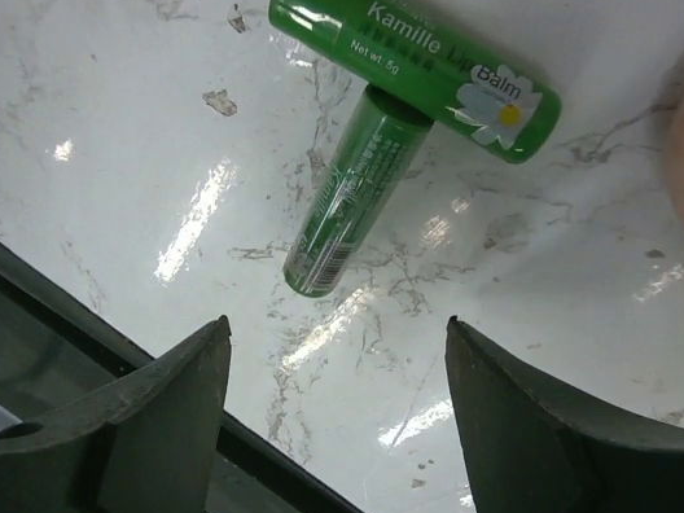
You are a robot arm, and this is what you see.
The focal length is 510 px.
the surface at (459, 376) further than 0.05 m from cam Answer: yes
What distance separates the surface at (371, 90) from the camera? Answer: ~0.121 m
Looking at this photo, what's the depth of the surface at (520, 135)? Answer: ~0.112 m
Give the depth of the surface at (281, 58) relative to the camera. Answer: ~0.139 m
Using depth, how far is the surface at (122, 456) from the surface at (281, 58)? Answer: ~0.106 m
